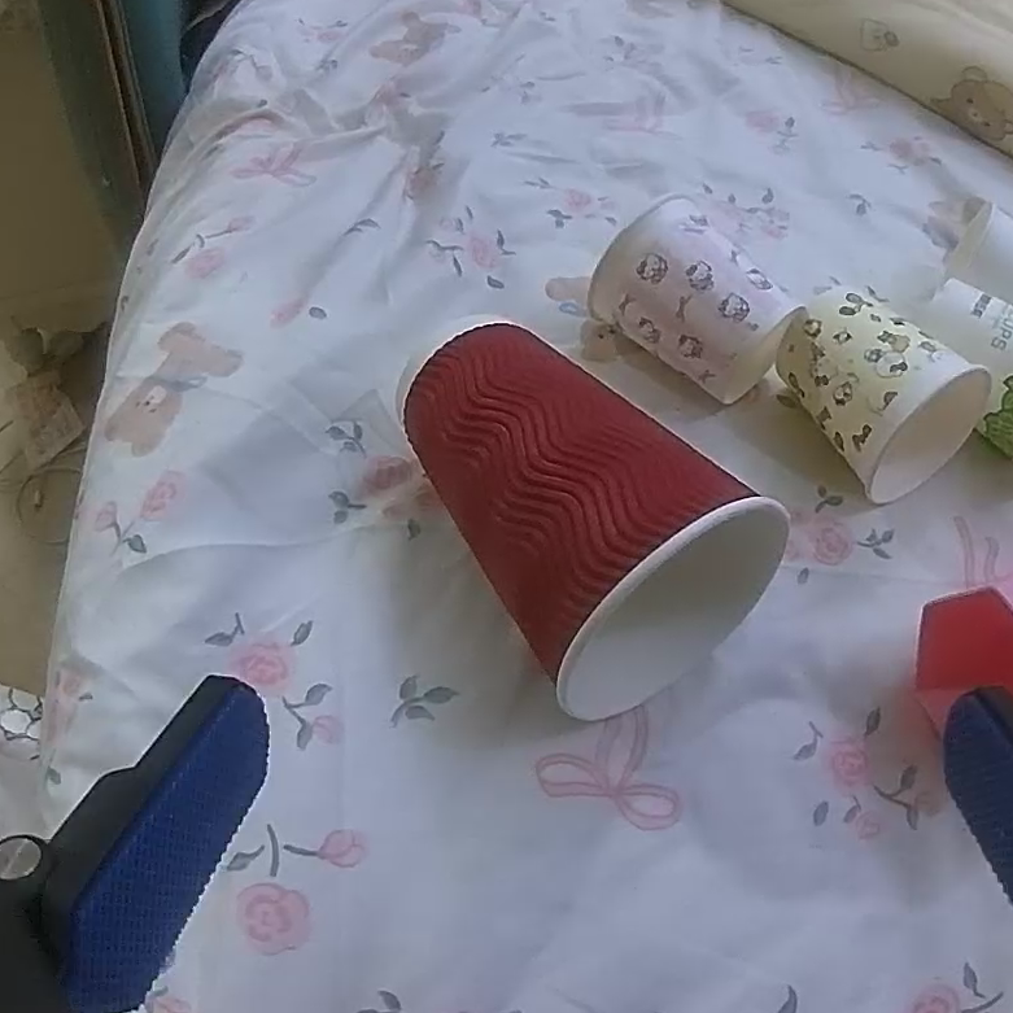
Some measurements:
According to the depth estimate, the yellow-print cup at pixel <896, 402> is 27.7cm from the camera.
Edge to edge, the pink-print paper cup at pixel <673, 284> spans 7.7cm.
